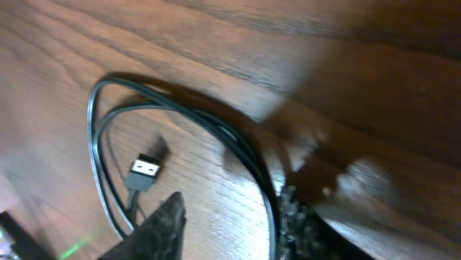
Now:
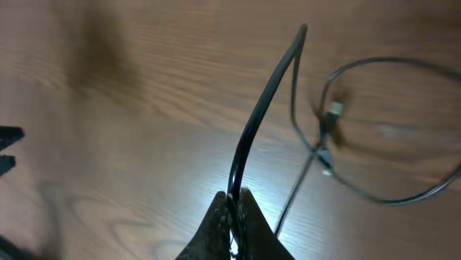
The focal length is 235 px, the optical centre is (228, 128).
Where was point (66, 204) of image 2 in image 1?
[35, 204]
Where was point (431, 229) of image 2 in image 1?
out of view
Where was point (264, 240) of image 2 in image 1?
on the gripper
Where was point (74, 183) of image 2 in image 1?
[30, 182]
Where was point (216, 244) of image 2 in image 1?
on the gripper
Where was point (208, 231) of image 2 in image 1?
on the gripper
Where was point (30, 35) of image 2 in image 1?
out of view
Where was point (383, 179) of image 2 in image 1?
out of view
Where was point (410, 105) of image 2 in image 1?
out of view
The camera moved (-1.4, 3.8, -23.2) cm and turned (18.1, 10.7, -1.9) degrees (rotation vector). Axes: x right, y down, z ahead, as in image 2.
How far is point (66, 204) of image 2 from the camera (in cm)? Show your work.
Same point in image 1: (35, 204)
Lens distortion: small
Without the rotation = (35, 204) rotated by (-18.1, -10.7, 1.9) degrees = (-113, 320)
Parallax in x = -113 - 66 = -179 px
Pixels from centre = -113 - 228 = -341 px
Depth = (focal length * move right - pixels from centre * move ahead) / parallax = (235 * (-1.4) - (-341) * (-23.2)) / (-179) = (-329 - 7911.2) / (-179) = -8240.2 / (-179) = 46.0 cm
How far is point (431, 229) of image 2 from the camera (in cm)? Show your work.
Same point in image 1: out of view, so can't triangulate
Depth by eye: about 24.3 cm
